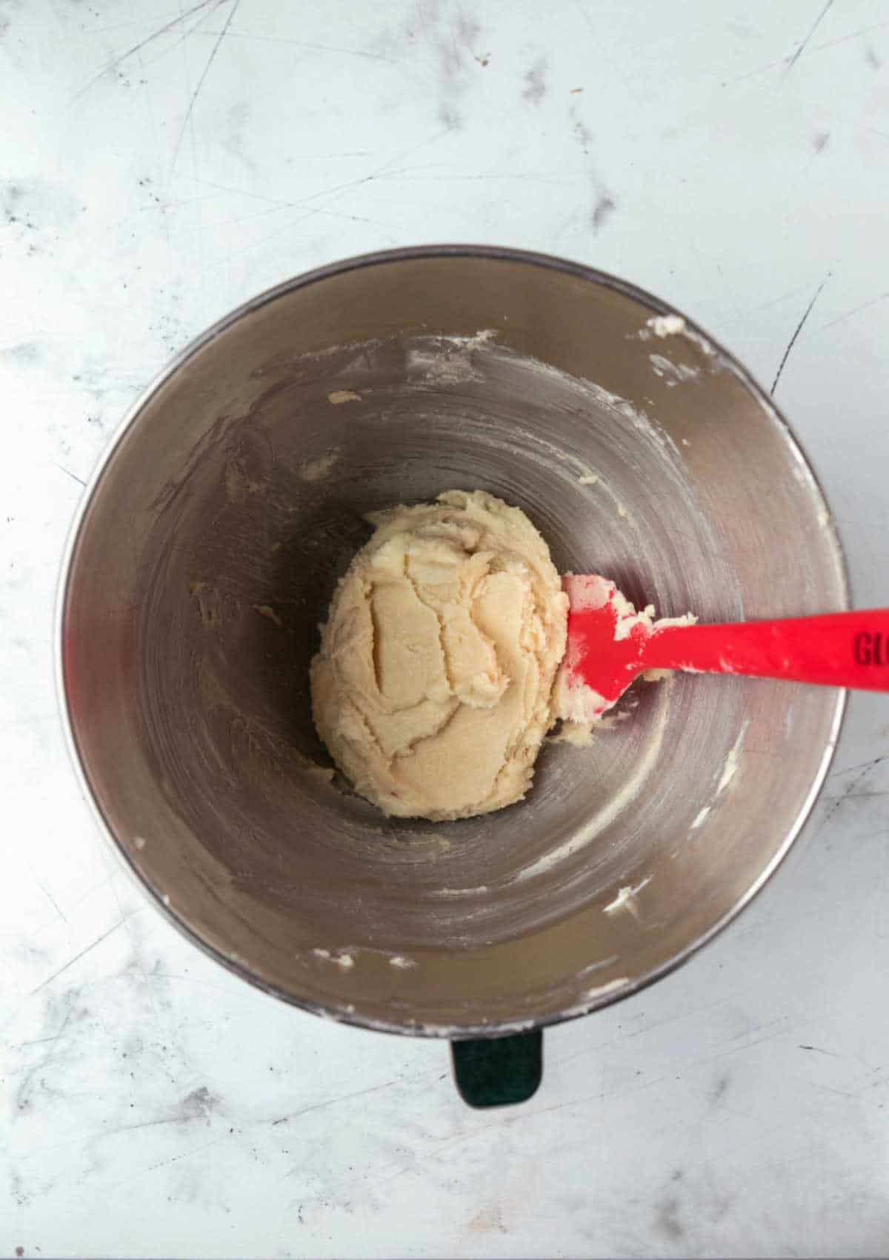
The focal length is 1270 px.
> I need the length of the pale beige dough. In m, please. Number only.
0.113
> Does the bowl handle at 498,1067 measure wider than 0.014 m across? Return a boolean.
True
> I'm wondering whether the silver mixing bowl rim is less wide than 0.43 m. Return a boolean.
True
